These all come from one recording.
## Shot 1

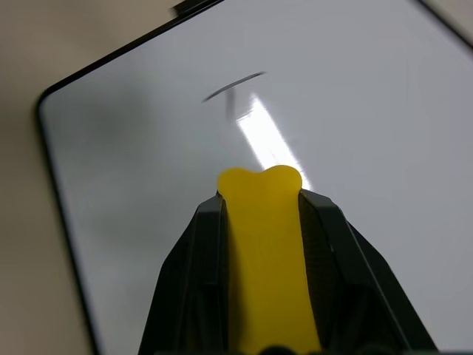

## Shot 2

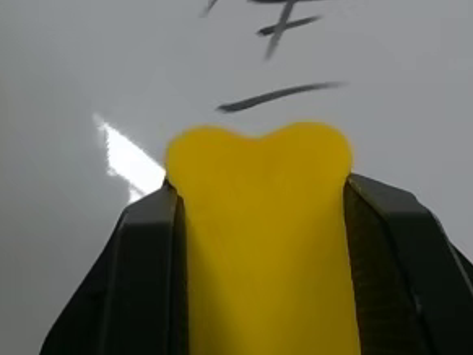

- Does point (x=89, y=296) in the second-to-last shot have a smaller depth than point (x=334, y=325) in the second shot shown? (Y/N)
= N
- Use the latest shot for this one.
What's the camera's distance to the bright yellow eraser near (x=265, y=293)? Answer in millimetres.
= 93
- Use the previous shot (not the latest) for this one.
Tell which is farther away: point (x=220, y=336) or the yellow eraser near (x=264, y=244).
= yellow eraser near (x=264, y=244)
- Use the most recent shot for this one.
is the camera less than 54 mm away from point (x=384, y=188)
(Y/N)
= N
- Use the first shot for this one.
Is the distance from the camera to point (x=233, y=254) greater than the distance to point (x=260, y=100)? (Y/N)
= N
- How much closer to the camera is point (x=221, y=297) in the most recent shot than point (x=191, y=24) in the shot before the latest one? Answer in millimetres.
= 73
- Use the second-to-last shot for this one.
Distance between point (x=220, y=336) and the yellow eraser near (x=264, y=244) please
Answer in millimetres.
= 30
